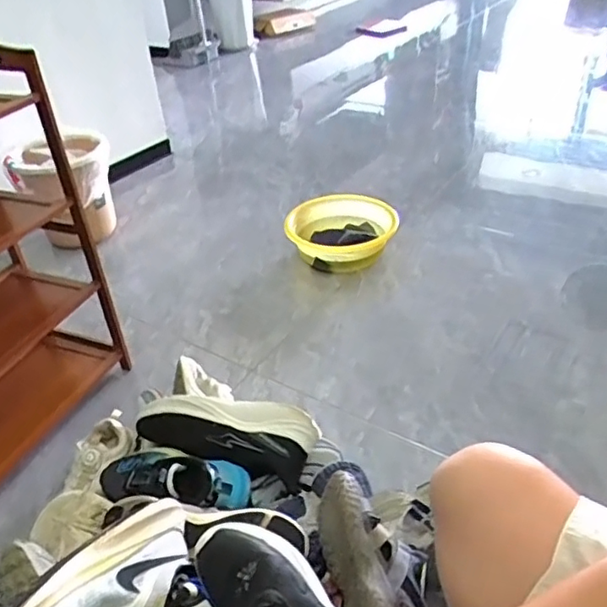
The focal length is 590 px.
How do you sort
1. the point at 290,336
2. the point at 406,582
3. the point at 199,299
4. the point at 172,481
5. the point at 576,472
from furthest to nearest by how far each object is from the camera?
the point at 199,299 > the point at 290,336 > the point at 576,472 > the point at 172,481 > the point at 406,582

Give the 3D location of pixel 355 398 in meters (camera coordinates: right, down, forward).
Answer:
(0.102, 0.186, 1.160)

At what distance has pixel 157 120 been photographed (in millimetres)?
2124

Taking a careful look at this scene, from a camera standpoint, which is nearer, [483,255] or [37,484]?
[37,484]

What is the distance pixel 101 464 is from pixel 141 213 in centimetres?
95.3

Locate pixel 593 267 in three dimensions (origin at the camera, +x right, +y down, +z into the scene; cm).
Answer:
(77.5, -9.6, 158.8)

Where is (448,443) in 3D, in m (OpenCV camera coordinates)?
(0.262, 0.252, 1.070)

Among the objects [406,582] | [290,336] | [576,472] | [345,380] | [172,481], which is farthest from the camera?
[290,336]

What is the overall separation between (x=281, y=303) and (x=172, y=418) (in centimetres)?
55.3

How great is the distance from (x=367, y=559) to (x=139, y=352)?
70.6cm

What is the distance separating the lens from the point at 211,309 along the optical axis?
4.575ft

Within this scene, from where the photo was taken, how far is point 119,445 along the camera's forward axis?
102.0 centimetres

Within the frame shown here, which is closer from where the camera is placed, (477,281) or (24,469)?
(24,469)

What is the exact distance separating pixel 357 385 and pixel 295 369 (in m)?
0.132

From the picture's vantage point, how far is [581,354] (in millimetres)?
1208

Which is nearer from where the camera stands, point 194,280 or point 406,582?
point 406,582

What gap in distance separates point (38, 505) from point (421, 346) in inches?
30.53

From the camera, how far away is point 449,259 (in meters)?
1.472

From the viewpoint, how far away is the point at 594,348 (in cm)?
122.3

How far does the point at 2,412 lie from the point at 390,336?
30.71 inches

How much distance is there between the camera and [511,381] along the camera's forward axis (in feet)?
3.807

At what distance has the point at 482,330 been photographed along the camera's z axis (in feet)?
4.176

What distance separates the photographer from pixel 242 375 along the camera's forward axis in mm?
1209
